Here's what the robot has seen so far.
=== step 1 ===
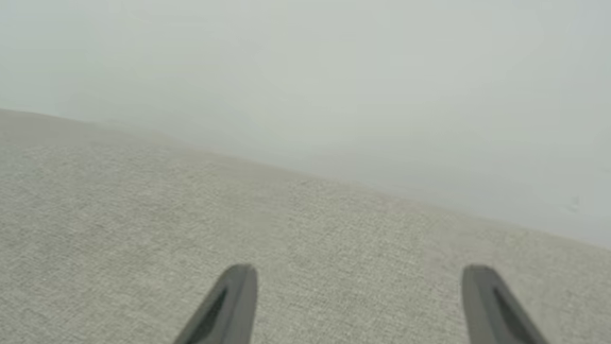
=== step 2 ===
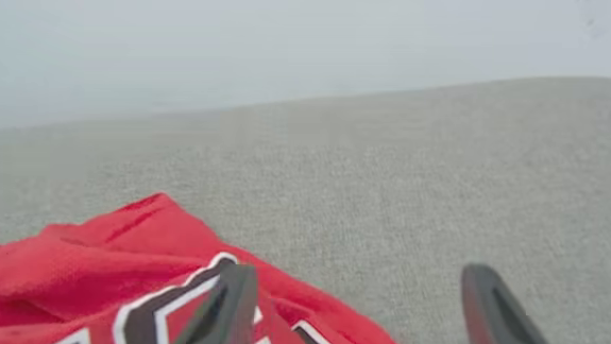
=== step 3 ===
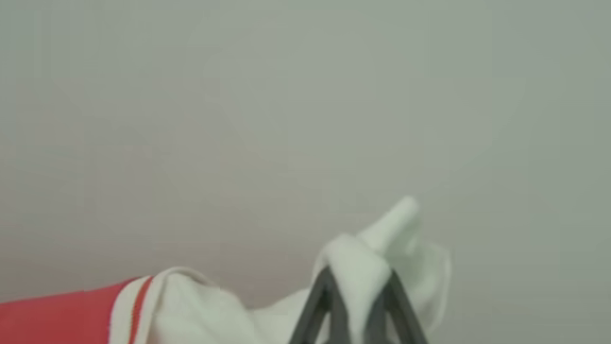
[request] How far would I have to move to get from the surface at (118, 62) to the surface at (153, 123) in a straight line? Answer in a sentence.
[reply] They're about 33 millimeters apart.
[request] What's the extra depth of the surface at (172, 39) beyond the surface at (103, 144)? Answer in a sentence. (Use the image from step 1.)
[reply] The surface at (172, 39) is 151 millimeters farther back.
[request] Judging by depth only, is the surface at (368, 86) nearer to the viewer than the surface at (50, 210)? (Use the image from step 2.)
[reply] no
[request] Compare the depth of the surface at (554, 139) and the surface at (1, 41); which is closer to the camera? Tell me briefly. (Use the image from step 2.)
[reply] Looks like the surface at (554, 139).
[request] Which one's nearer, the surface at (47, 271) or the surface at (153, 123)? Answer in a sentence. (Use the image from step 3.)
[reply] The surface at (153, 123) is in front.
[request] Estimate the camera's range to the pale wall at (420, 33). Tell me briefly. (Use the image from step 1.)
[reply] Roughly 464 millimeters.
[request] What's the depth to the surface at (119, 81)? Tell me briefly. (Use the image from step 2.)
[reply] 592 millimeters.
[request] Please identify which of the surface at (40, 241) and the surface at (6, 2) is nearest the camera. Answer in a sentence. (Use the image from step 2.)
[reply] The surface at (40, 241) is closer to the camera.
